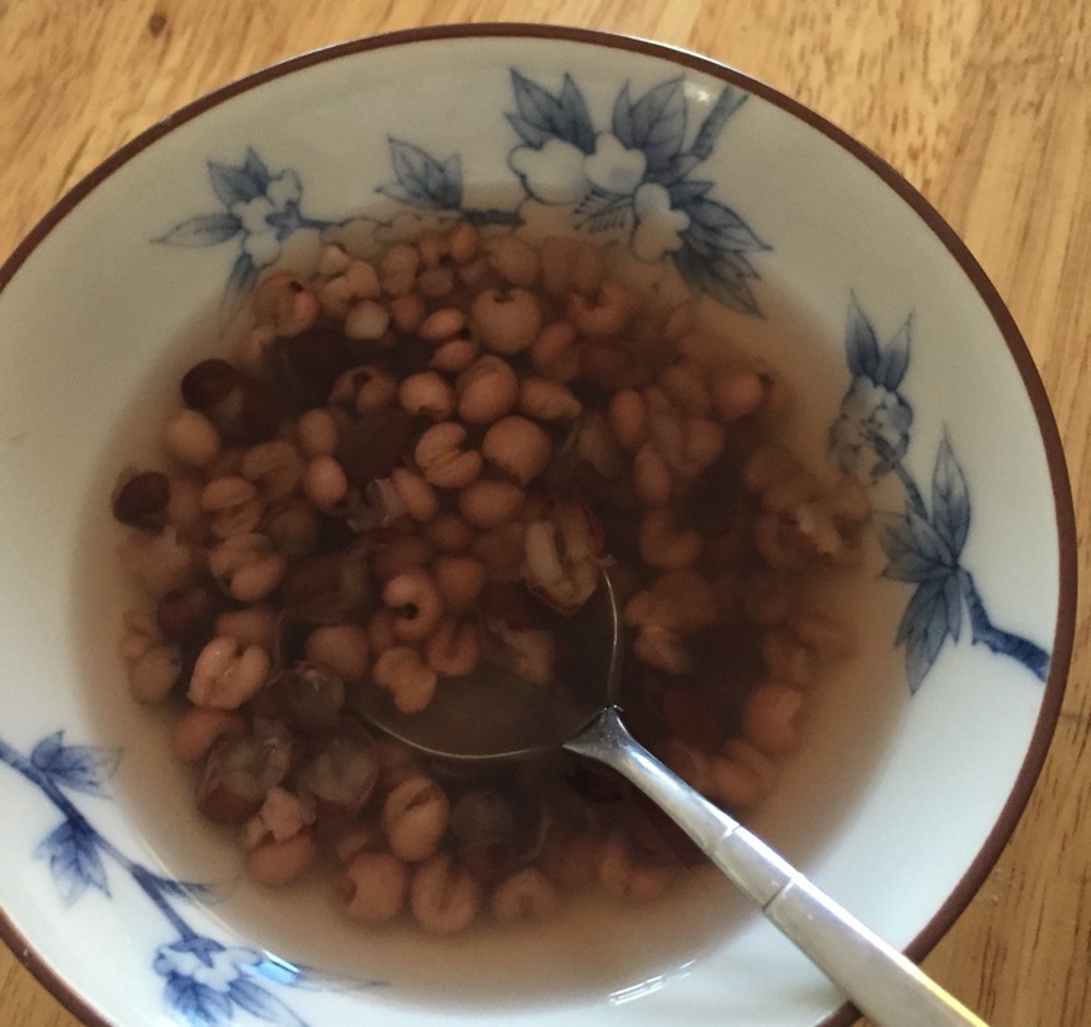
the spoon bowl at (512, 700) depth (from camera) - 27.6 centimeters
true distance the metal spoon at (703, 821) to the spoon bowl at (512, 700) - 5.1 centimeters
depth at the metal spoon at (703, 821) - 23.5 centimeters
